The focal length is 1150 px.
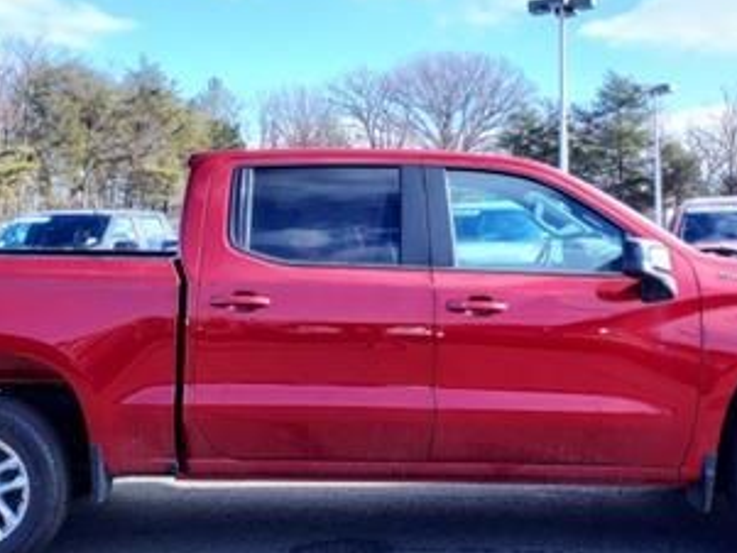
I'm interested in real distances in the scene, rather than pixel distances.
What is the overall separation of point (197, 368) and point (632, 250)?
80.2 inches

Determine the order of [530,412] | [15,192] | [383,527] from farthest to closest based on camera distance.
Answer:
[15,192] > [383,527] > [530,412]

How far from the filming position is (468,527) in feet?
20.2

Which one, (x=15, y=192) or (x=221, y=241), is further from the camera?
(x=15, y=192)

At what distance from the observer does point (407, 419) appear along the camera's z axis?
17.2ft

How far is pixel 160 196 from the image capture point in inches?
2265

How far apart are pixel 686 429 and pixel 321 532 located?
6.50 feet

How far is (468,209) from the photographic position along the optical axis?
5420 millimetres

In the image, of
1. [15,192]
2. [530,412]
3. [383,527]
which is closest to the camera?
[530,412]

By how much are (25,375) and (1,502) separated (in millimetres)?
589

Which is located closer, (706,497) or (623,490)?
(706,497)

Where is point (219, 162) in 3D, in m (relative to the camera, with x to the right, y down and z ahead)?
(-0.72, -0.55, 5.51)

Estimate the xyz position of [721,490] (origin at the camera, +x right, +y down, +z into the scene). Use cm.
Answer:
(172, 103, 570)

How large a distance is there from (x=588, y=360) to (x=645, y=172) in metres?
56.1

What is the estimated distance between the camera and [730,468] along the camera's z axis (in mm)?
5413

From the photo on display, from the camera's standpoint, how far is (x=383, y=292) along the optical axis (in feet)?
17.2

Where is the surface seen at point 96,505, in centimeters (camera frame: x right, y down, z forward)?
(-156, 130, 672)

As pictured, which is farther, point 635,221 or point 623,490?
point 623,490

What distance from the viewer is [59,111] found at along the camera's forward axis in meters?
53.7

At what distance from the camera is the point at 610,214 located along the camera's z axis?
17.5ft

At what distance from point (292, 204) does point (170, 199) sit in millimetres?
53746

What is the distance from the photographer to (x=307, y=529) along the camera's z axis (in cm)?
615

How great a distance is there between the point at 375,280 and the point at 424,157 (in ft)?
2.19
